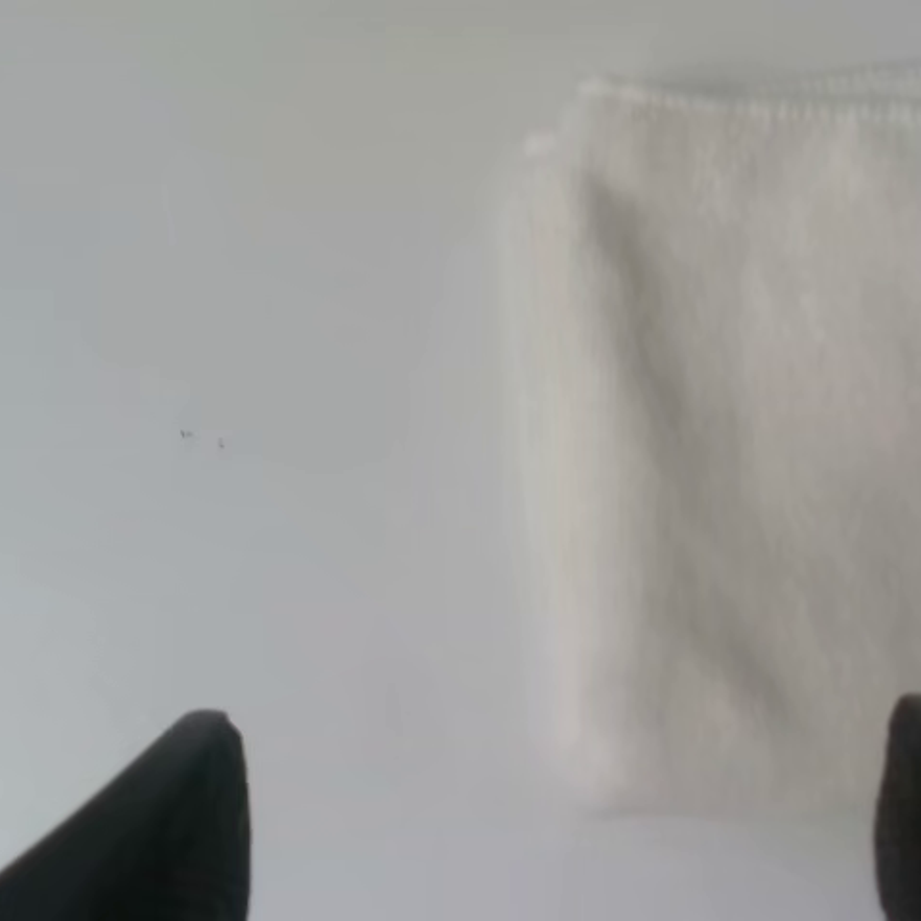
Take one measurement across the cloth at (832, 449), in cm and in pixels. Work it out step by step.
Real size ≈ 18.6 cm
Edges: (807, 81), (858, 807)
Size in the image = √((858 - 807)² + (807 - 81)²) = 728 px
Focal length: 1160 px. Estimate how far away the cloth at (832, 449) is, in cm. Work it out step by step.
Depth = focal length × real size / size in the image = 1160 × 18.6 / 728 = 29.6 cm
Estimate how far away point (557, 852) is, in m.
0.27
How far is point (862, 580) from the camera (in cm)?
28.1
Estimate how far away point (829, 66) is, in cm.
31.7
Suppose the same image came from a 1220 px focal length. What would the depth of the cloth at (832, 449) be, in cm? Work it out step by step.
Depth = focal length × real size / size in the image = 1220 × 18.6 / 728 = 31.2 cm
